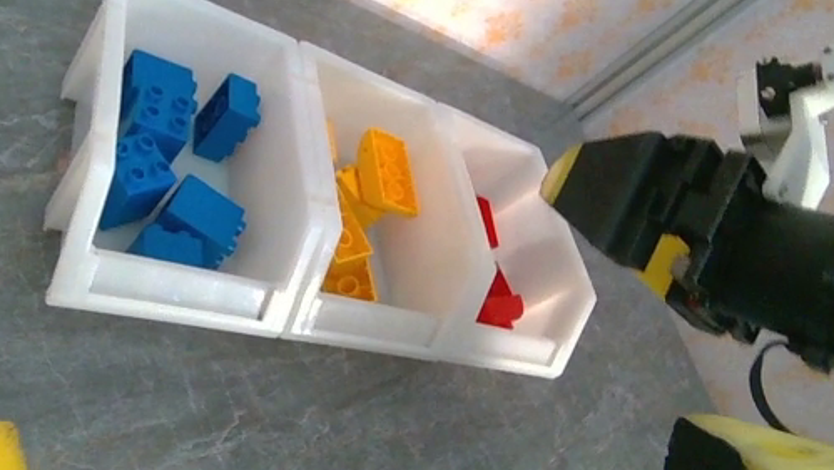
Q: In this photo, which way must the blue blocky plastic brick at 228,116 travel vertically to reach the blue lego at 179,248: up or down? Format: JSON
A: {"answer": "down"}
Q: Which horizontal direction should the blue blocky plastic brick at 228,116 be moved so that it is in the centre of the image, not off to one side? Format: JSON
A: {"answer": "right"}
